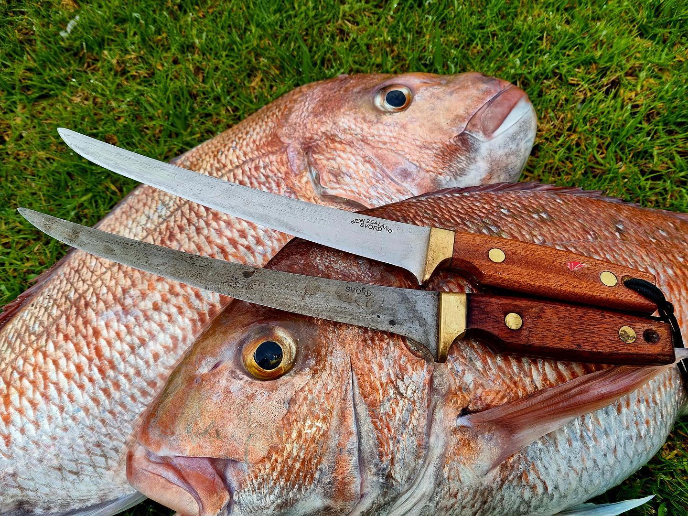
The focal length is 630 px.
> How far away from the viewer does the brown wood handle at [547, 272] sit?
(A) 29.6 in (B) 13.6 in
B
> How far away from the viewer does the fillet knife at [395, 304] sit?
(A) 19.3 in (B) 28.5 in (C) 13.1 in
C
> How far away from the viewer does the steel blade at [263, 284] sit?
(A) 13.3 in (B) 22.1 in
A
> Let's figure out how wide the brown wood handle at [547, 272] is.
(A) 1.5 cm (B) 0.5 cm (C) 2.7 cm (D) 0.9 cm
C
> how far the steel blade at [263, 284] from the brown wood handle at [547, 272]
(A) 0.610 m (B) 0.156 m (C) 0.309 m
B
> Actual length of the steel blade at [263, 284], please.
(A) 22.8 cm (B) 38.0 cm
A
